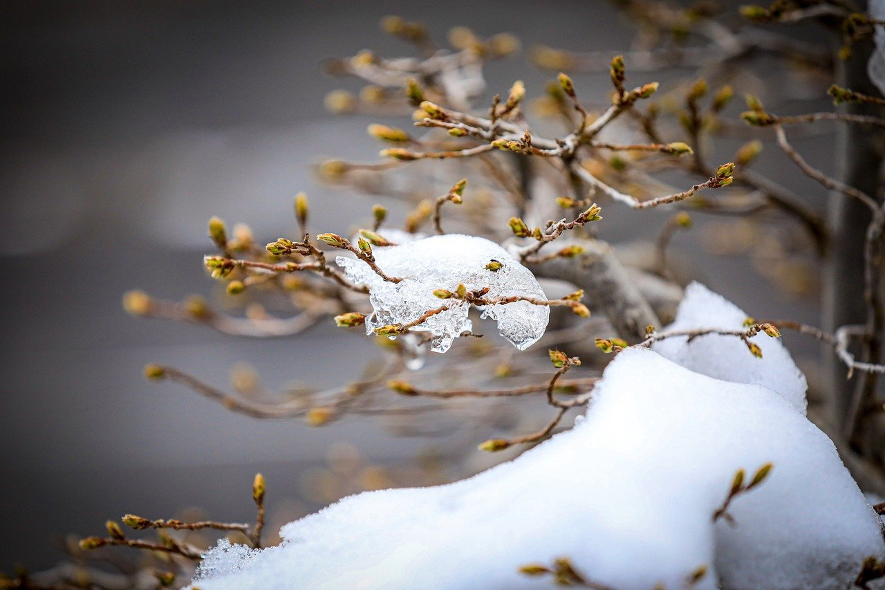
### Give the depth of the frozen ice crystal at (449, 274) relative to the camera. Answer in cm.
Estimated at 17.9cm.

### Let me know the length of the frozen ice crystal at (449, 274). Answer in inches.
2.4in, roughly.

